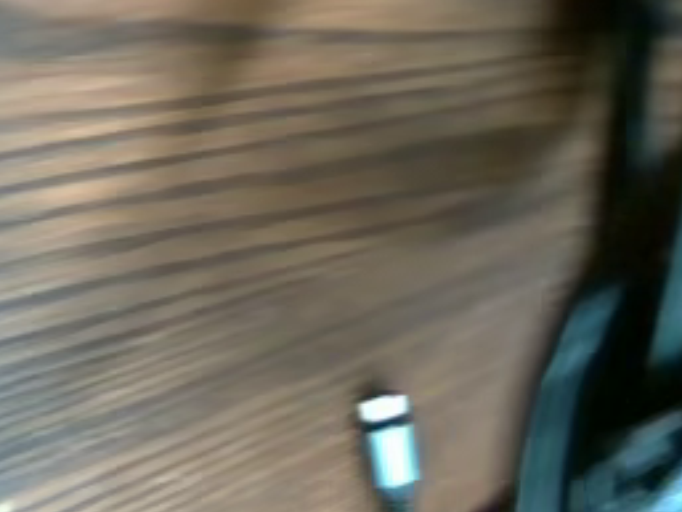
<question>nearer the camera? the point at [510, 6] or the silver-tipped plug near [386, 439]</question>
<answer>The point at [510, 6]</answer>
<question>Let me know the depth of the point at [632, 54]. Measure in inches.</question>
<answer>7.9 in</answer>
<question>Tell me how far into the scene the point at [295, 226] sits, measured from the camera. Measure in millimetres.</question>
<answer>145 mm</answer>
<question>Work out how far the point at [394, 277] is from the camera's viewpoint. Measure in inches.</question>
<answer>6.9 in</answer>
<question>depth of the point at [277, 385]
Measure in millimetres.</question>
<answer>162 mm</answer>
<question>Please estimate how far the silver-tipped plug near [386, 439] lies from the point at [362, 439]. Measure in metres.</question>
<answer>0.009 m</answer>
